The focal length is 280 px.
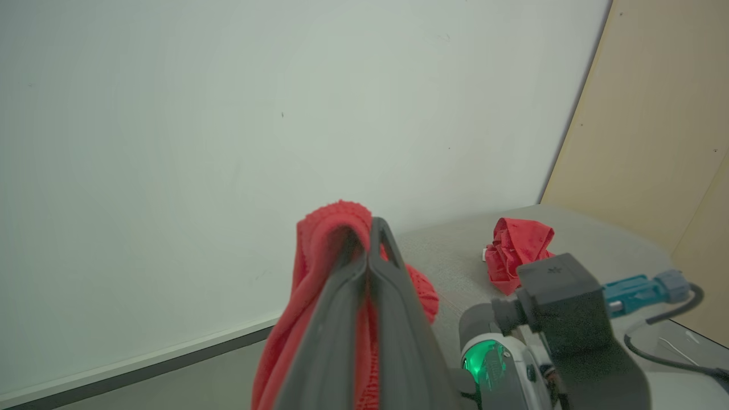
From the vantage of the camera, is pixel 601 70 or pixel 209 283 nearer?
pixel 209 283

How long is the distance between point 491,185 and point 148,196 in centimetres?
112.9

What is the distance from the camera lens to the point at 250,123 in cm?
54.5

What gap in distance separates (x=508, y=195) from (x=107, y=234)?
4.508 ft

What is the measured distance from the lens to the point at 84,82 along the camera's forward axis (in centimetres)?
38.6

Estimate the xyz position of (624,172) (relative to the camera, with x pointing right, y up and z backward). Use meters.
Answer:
(1.062, 0.170, -1.080)

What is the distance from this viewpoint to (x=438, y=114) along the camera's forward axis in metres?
0.82

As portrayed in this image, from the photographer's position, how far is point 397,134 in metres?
0.77

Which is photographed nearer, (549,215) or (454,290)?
(454,290)

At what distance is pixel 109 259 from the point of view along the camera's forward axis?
0.49m

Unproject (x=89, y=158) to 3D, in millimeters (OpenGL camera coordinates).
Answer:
(-445, 90, -423)

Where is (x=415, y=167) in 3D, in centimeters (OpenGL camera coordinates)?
(15.7, 14.7, -85.1)

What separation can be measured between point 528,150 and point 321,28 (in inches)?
40.84

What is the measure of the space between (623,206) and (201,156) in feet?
4.92

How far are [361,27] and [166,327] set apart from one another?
0.80 metres

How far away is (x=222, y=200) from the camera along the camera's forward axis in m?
0.57

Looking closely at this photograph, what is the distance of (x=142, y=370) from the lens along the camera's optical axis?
0.60 m

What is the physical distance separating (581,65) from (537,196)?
24.62 inches

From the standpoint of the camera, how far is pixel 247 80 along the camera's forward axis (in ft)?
1.68

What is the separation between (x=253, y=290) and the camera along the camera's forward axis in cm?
69.5

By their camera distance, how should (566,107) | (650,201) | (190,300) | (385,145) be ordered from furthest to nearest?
1. (566,107)
2. (650,201)
3. (385,145)
4. (190,300)

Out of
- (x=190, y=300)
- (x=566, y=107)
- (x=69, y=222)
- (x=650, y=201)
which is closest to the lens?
(x=69, y=222)
